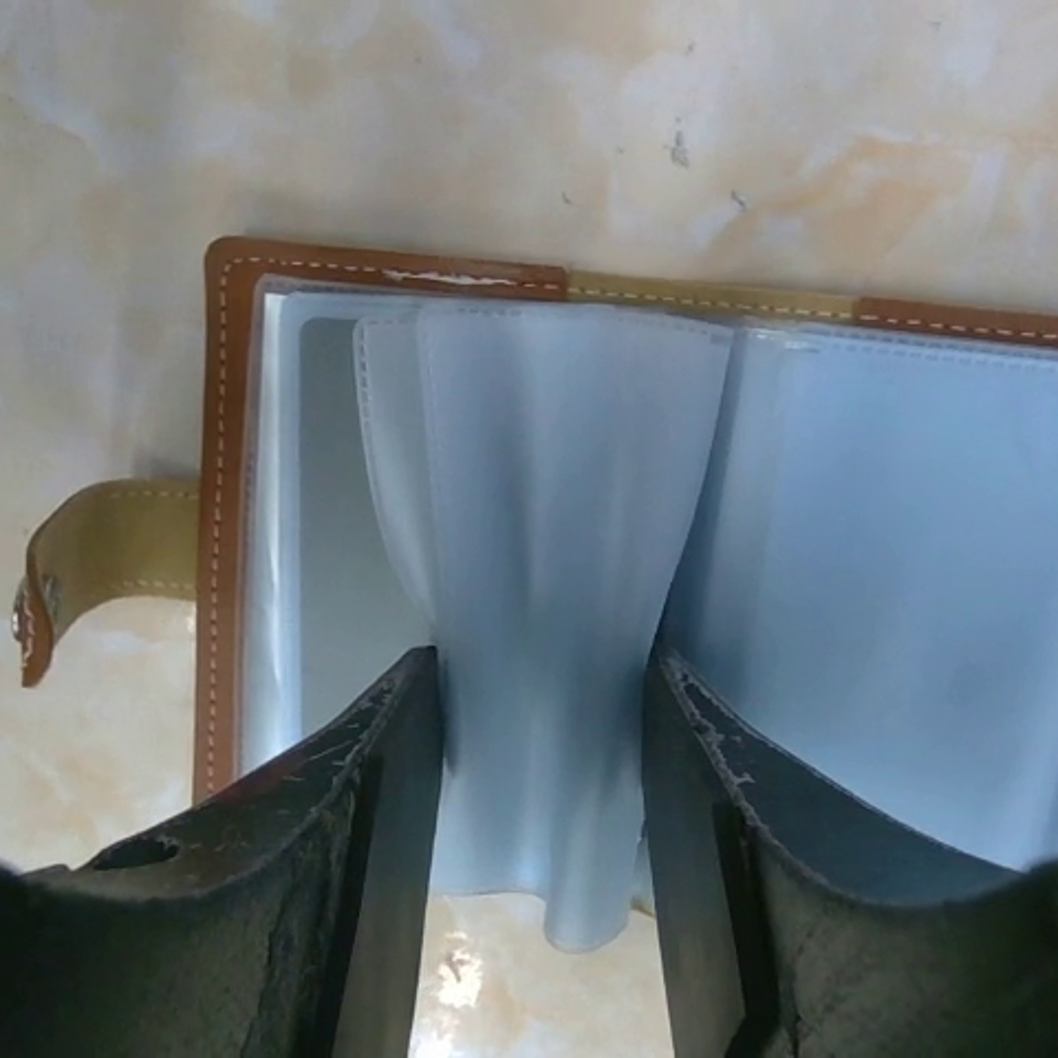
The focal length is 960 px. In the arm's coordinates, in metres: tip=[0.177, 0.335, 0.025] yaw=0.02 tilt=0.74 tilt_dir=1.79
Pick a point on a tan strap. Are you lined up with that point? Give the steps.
Tan strap: pixel (115, 545)
Spot straight below the gripper: (541, 666)
Gap right in the image ≈ -0.077 m
Gap up in the image ≈ 0.016 m
Image right, in the arm's axes = (cos(yaw), sin(yaw)) = (cos(0.02), sin(0.02)) = (1.000, 0.020)
Image up, in the arm's axes = (-sin(yaw), cos(yaw)) = (-0.020, 1.000)
Move = gap right * image right + gap up * image up = -0.077 * (1.000, 0.020) + 0.016 * (-0.020, 1.000) = (-0.077, 0.014) m
New position = tip + move = (0.177, 0.335) + (-0.077, 0.014) = (0.100, 0.349) m
Length of the move = sqrt((-0.077)^2 + 0.014^2) = 0.078 m
Lined up (within 0.02 m)? 0.078 >= 0.02, so no
